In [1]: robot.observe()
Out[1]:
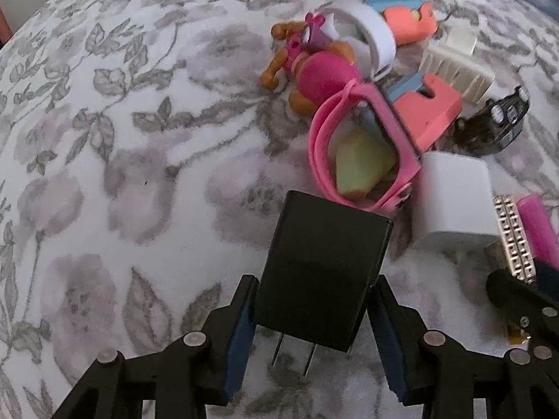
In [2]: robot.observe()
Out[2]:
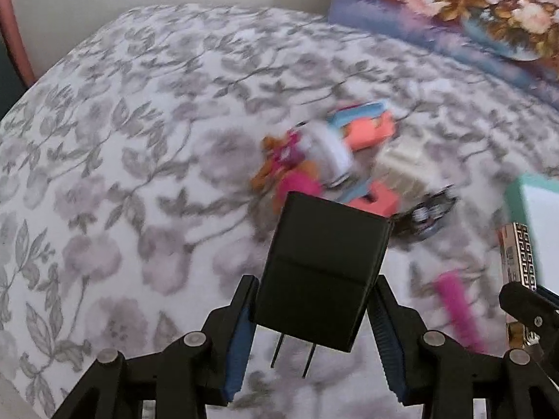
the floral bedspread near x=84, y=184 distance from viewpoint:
0.25 meters
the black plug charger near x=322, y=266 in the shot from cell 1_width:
0.04 meters
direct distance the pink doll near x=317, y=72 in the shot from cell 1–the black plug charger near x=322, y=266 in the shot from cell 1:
0.10 meters
